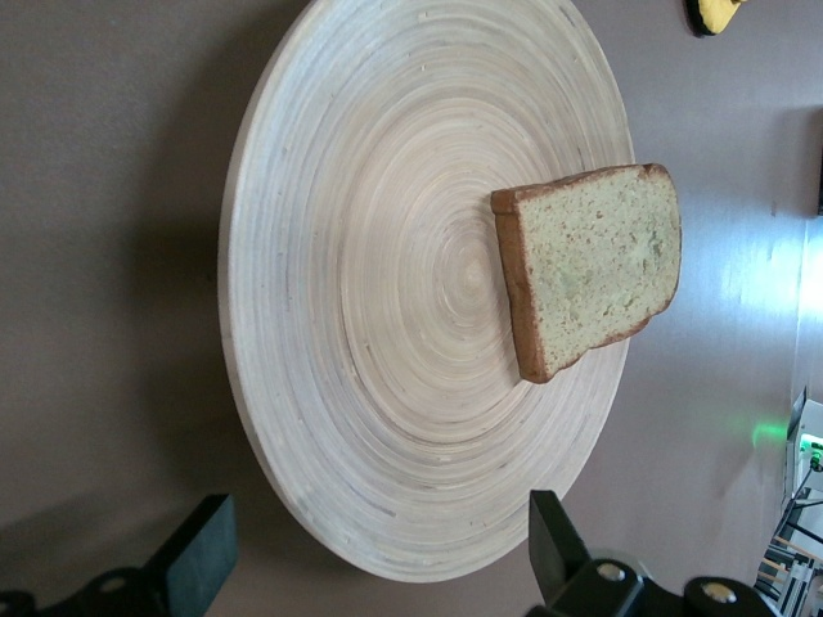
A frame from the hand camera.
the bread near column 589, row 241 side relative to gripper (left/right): right
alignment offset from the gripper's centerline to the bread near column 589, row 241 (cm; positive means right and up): (11.4, 9.4)
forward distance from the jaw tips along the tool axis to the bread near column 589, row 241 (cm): 14.2
